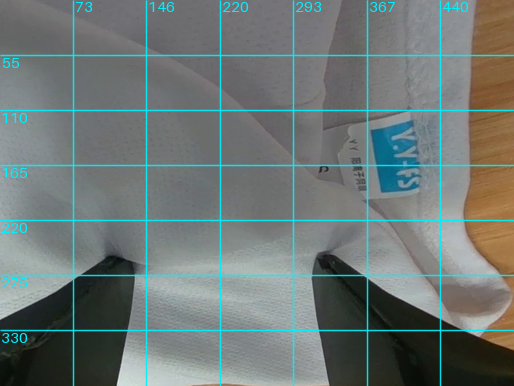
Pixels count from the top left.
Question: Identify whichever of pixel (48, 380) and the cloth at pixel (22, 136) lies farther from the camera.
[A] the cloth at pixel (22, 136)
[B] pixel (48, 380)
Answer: A

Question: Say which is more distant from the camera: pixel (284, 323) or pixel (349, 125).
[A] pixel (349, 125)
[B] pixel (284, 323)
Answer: B

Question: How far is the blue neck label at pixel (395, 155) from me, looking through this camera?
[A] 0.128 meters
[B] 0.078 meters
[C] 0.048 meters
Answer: A

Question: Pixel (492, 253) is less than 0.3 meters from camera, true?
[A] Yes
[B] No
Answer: A

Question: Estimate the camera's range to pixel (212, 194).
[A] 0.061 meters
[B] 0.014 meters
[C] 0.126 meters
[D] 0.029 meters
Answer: C

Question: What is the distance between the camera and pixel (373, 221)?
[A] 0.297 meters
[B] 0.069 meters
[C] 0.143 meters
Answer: C

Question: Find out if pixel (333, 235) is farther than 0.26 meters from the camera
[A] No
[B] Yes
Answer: A

